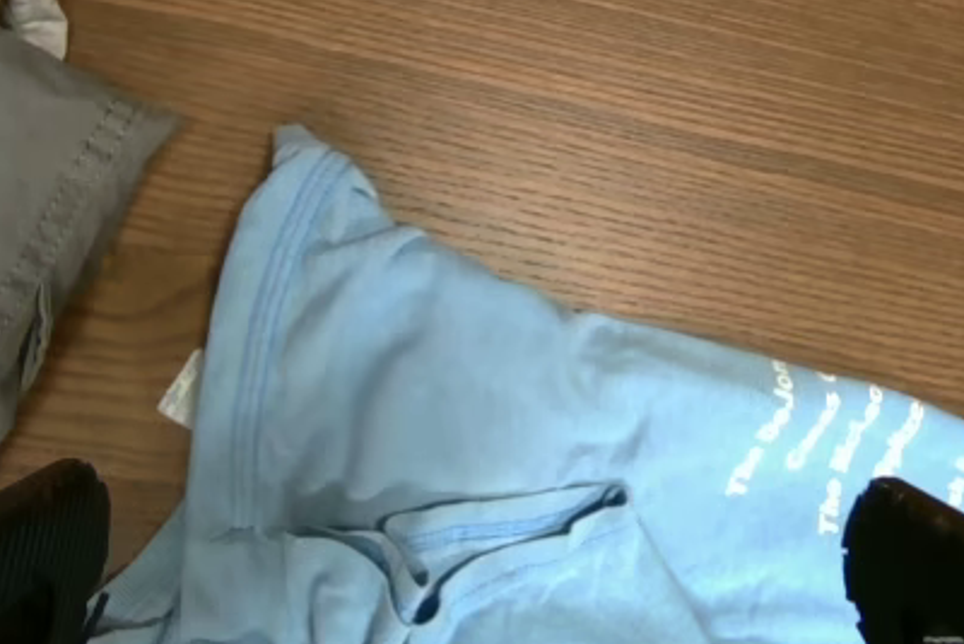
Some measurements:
**If I wanted my jaws lined up with the cloth seen at (514,478), how far would I slide sideways?**
0.012 m to the right

**The cloth seen at (514,478) — how far ahead of the fingertips along the approach axis?
[A] 0.148 m
[B] 0.240 m
[C] 0.057 m
[D] 0.091 m**
A

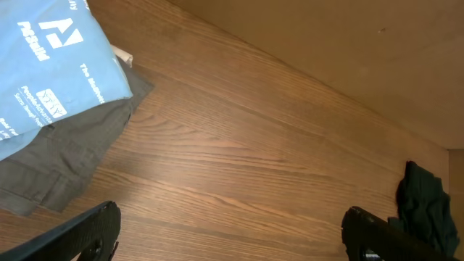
**If I wanted my jaws lined up with the grey garment seen at (47,171), how far would I slide sideways?
[A] 0.263 m to the right
[B] 0.263 m to the left**
B

**The grey garment seen at (47,171) — how far ahead of the fingertips along the approach axis?
[A] 0.095 m
[B] 0.200 m
[C] 0.021 m
[D] 0.045 m**
B

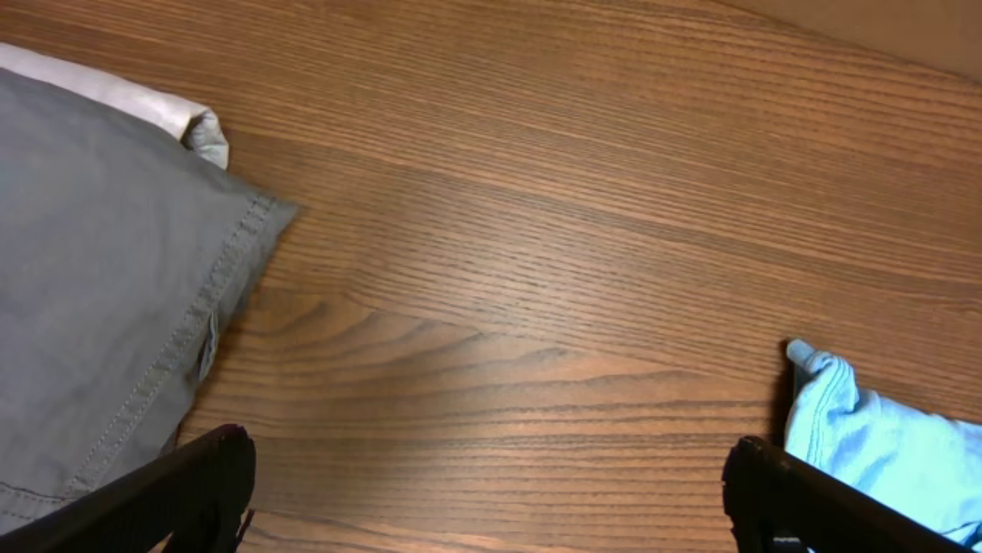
**If I wanted my jaws lined up with the cloth seen at (901,452), how far would I slide sideways?
[A] 0.260 m to the left
[B] 0.260 m to the right**
B

**The grey garment seen at (138,232) — how far ahead of the fingertips along the approach axis?
[A] 0.237 m
[B] 0.765 m
[C] 0.426 m
[D] 0.132 m**
D

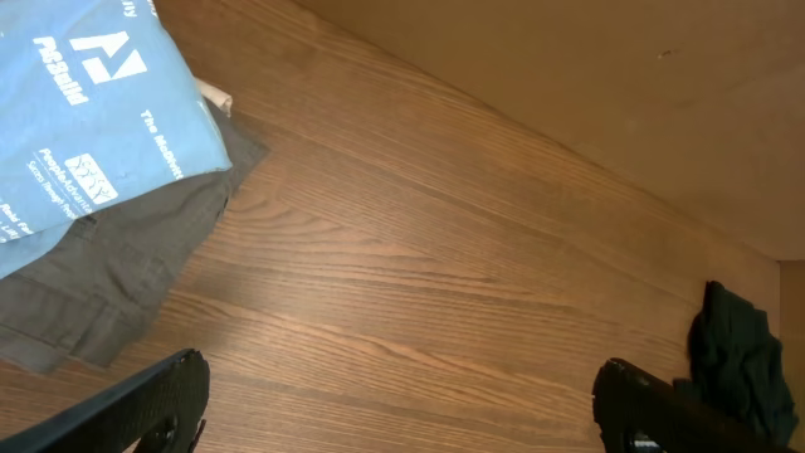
**If I wanted my jaws lined up with the grey garment seen at (82,297), how far would I slide sideways?
[A] 0.263 m to the right
[B] 0.263 m to the left**
B

**The grey garment seen at (82,297) — how far ahead of the fingertips along the approach axis?
[A] 0.200 m
[B] 0.324 m**
A

